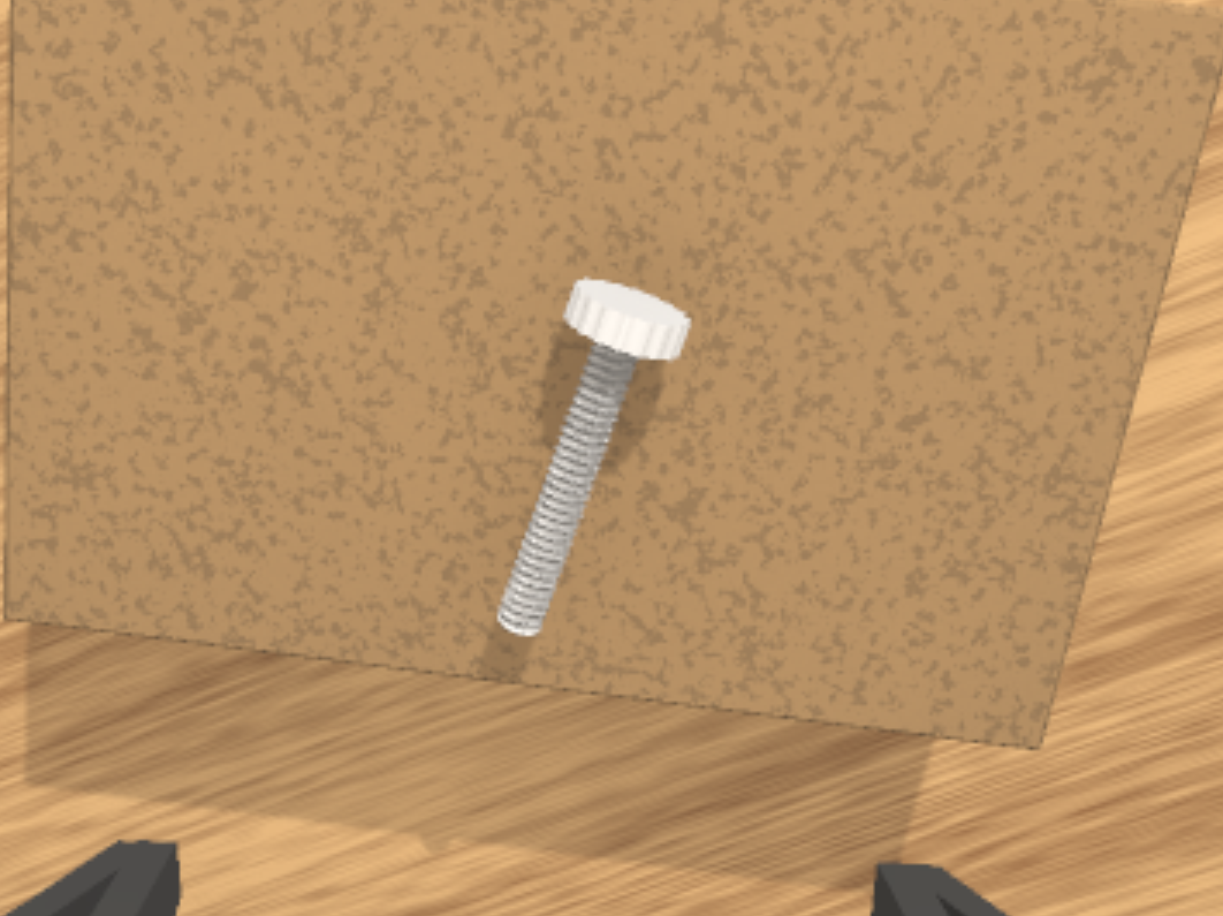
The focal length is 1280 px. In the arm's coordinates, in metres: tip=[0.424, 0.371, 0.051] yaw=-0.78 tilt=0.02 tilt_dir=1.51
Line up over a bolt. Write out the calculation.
Bolt: pixel (620, 337)
Where the gripper would land: (536, 493)
Error right in the picture ≈ 0.008 m
Error up in the picture ≈ 0.022 m
Picture right, in the arm's axes = (cos(yaw), sin(yaw)) = (cos(-0.78), sin(-0.78)) = (0.711, -0.703)
Picture up, in the arm's axes = (-sin(yaw), cos(yaw)) = (0.703, 0.711)
Move = error right × picture right + error up × picture up = 0.008 × (0.711, -0.703) + 0.022 × (0.703, 0.711) = (0.021, 0.010) m
Target = tip + move = (0.424, 0.371) + (0.021, 0.010) = (0.445, 0.381) m
Length of the move = √(0.021² + 0.010²) = 0.023 m
Lined up before the move (within 0.02 m)? 0.023 ≥ 0.02, so no
